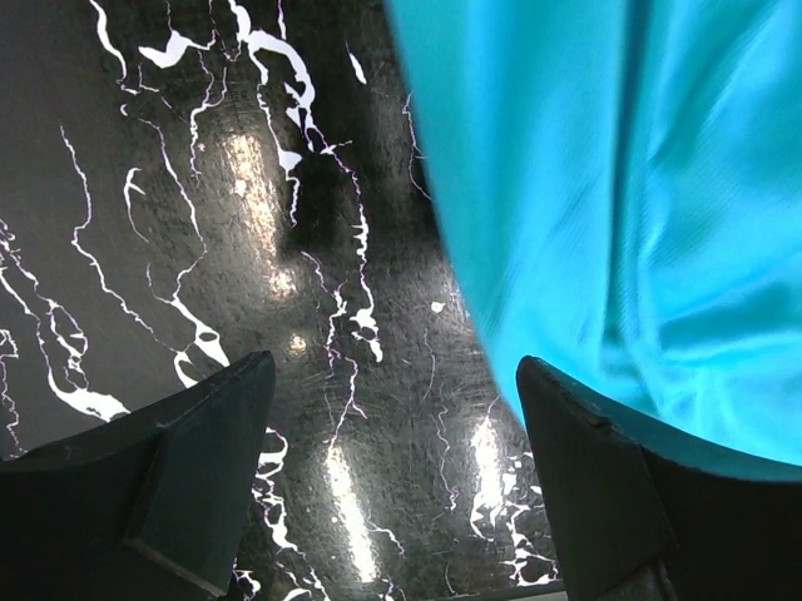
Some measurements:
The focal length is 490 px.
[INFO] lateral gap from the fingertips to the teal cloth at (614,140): Right by 8 cm.
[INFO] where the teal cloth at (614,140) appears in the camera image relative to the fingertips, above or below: Above.
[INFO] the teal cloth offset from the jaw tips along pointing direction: 8 cm.
